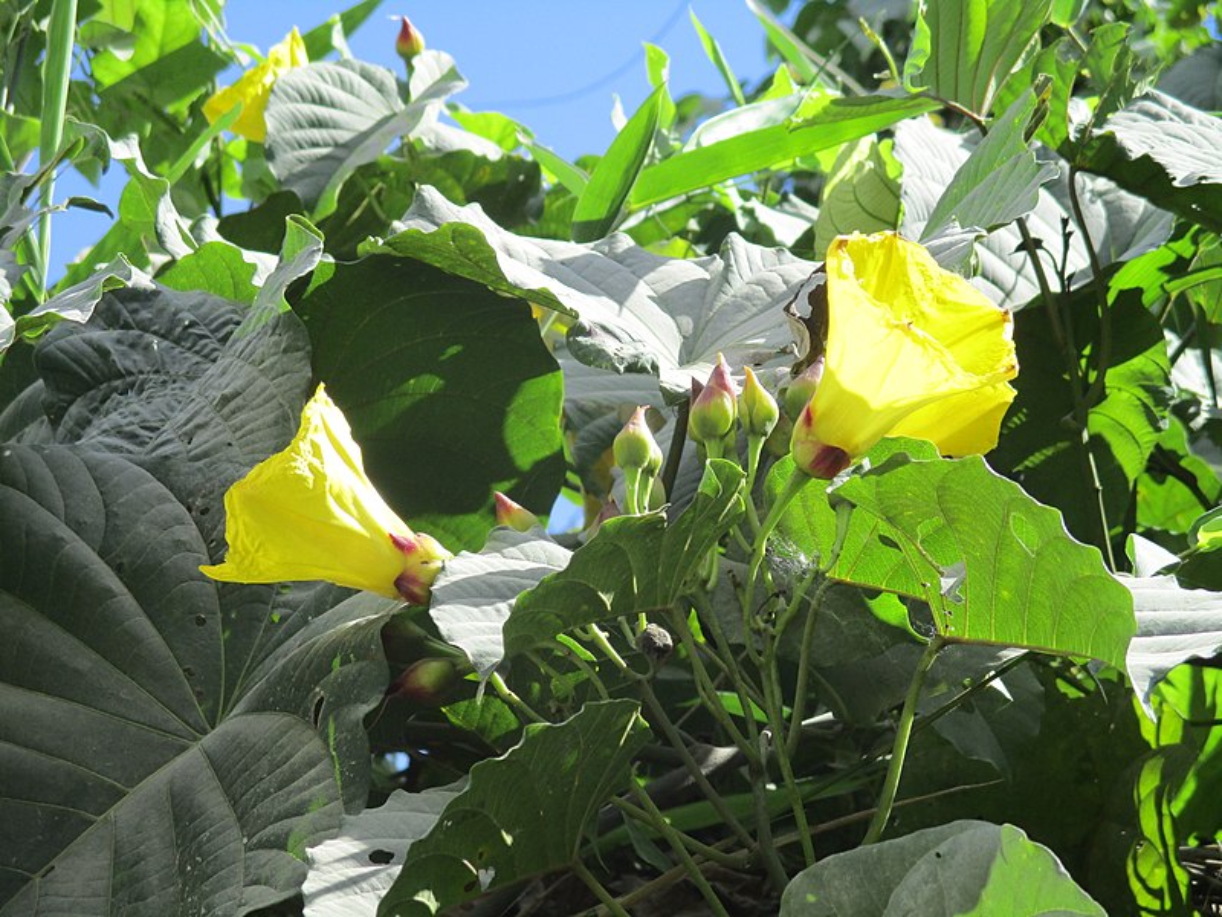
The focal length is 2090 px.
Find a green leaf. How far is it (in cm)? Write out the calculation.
Location: (622, 289)
Edge pixels: (365, 246), (790, 335)
Size in the image = √((790 - 365)² + (335 - 246)²) = 434 px
Real size ≈ 12.5 cm
Depth = focal length · real size / size in the image = 2090 · 12.5 / 434 = 60.2 cm
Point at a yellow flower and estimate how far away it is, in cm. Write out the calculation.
Location: (323, 520)
Edge pixels: (240, 480), (436, 575)
Size in the image = √((436 - 240)² + (575 - 480)²) = 218 px
Real size ≈ 5.4 cm
Depth = focal length · real size / size in the image = 2090 · 5.4 / 218 = 51.8 cm
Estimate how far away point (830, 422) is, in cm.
49.3
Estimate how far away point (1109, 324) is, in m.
0.713
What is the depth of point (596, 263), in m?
0.618
